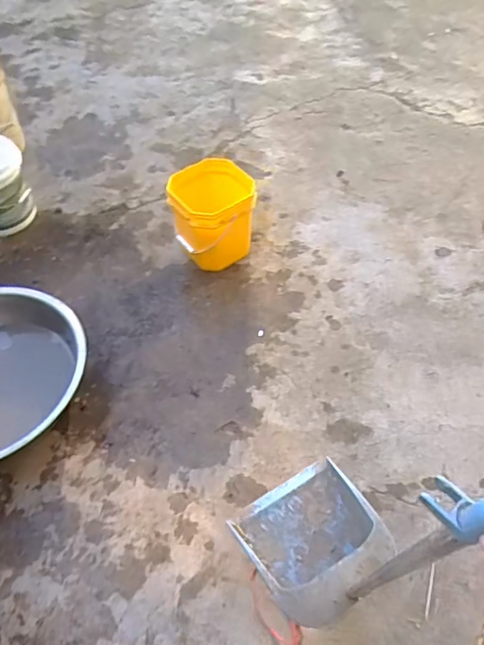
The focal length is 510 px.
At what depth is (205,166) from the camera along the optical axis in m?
1.663

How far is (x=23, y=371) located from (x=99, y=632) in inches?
30.19

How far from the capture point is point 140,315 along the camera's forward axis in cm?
163.6

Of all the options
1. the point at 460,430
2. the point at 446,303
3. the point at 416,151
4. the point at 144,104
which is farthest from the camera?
the point at 144,104

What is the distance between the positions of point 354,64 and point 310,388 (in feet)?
5.755

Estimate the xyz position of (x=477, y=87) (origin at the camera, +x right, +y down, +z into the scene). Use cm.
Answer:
(105.7, -105.7, 230.4)

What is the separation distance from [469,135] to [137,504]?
1.888 m

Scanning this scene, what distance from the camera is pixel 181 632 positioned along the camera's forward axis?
1.108 m

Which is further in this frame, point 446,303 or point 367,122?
point 367,122

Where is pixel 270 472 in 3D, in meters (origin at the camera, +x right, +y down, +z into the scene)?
(0.073, 0.382, 1.308)

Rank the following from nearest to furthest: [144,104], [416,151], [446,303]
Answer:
1. [446,303]
2. [416,151]
3. [144,104]

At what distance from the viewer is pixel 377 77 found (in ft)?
7.804

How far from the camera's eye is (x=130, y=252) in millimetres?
1801

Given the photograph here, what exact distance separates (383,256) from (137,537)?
114.7cm

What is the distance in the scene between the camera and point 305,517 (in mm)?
1113

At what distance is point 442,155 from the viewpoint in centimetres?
201.9

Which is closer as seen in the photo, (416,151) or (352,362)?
(352,362)

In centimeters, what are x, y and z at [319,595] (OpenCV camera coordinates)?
(14.3, 50.1, 94.1)

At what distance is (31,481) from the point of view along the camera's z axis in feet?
4.331

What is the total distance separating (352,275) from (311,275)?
5.28 inches

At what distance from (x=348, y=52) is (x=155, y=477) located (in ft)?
7.316

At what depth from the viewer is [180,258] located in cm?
177.2

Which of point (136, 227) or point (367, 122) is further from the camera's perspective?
point (367, 122)
